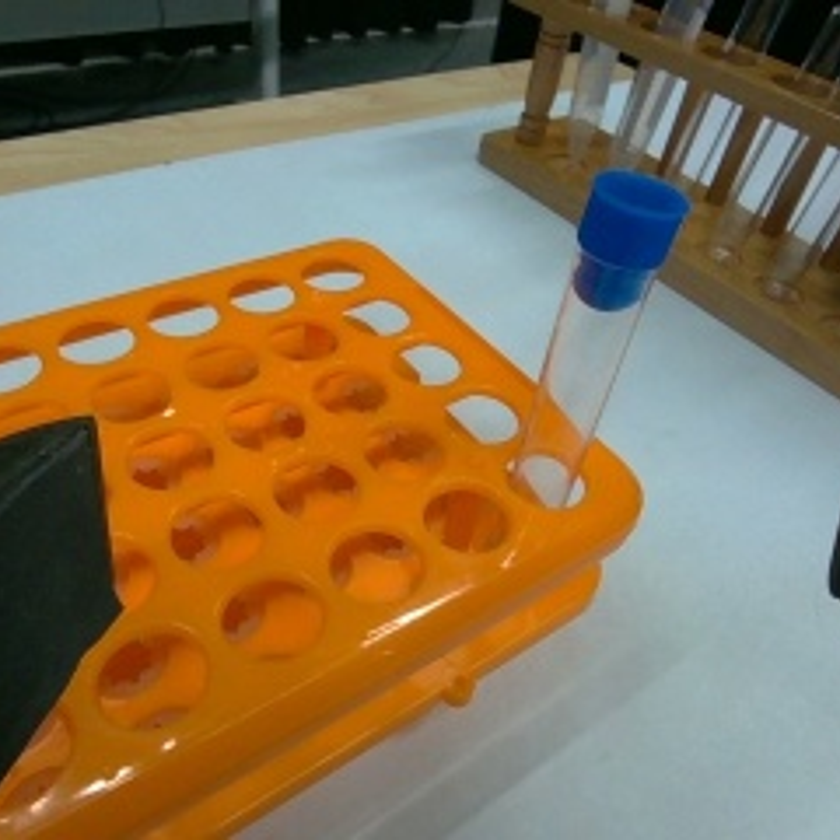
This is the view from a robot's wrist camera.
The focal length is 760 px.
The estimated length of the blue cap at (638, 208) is 2 cm.
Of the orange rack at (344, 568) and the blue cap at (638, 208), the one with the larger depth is the orange rack.
